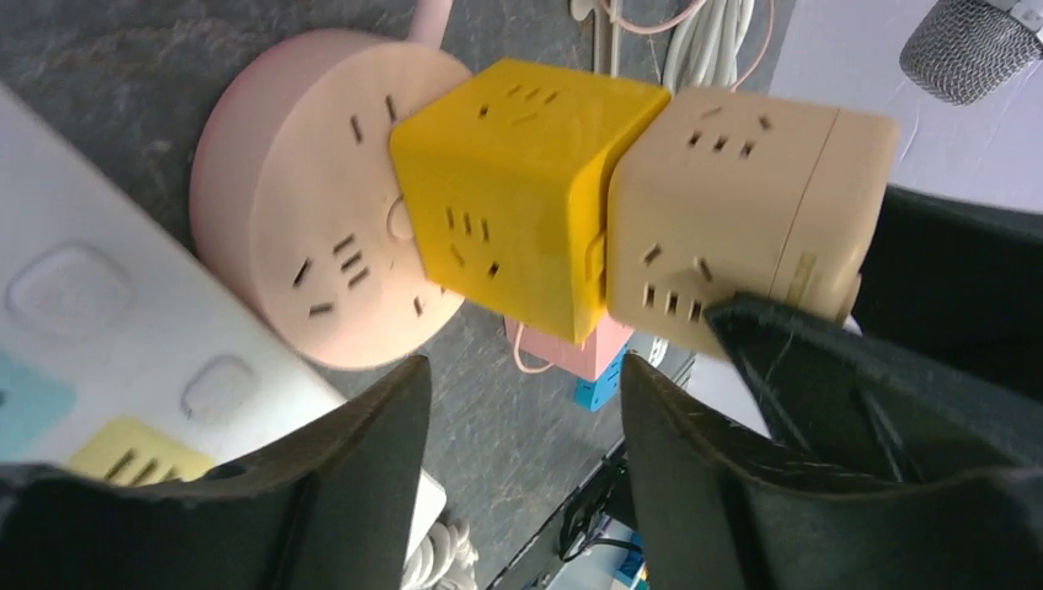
If the items were numbered upward starting from the bottom of the picture, which of the yellow cube at (x=504, y=154) or the pink adapter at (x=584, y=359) gets the larger number?
A) the yellow cube B) the pink adapter
A
Looking from the bottom of the picture upward, is the yellow cube at (x=504, y=154) seen earlier than the pink adapter?
A) yes B) no
B
A laser rangefinder at the camera fires one pulse that strikes both the yellow cube at (x=504, y=154) and the pink adapter. Does the reflection off the yellow cube at (x=504, y=154) come back later?
A) yes B) no
B
To bring the camera into contact with one of the yellow cube at (x=504, y=154) or the pink adapter, which needs more travel?
A) the yellow cube B) the pink adapter
B
